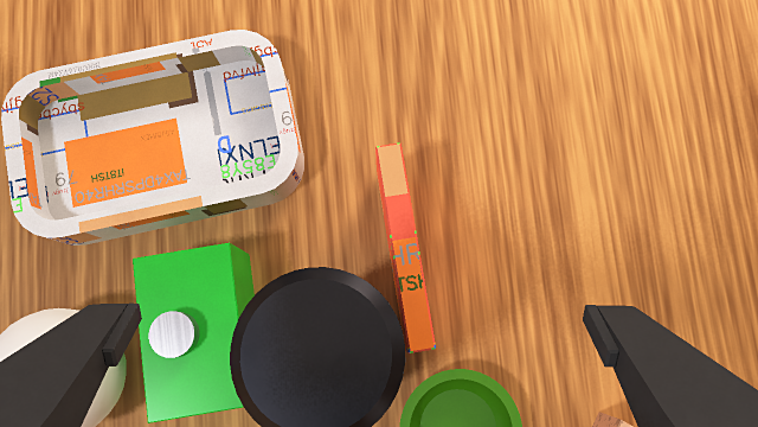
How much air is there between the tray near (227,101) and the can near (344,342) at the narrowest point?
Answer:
0.05 metres
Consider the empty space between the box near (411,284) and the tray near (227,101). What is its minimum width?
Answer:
0.04 metres
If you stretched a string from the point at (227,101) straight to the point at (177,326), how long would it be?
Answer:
0.12 metres
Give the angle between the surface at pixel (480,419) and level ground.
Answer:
0 deg
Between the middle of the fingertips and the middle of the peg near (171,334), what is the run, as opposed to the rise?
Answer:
0.09 metres
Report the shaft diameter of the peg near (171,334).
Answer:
0.02 metres
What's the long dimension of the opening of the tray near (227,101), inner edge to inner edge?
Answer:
0.12 metres
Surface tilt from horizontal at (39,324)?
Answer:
49 deg
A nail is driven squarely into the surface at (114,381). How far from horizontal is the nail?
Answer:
8 deg
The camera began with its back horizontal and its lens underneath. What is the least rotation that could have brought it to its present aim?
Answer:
11 deg
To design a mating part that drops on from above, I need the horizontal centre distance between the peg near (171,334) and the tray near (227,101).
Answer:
0.10 metres
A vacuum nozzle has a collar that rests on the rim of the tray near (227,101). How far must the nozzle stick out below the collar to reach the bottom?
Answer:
0.02 metres
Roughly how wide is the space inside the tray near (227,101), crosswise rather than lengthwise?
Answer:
0.07 metres
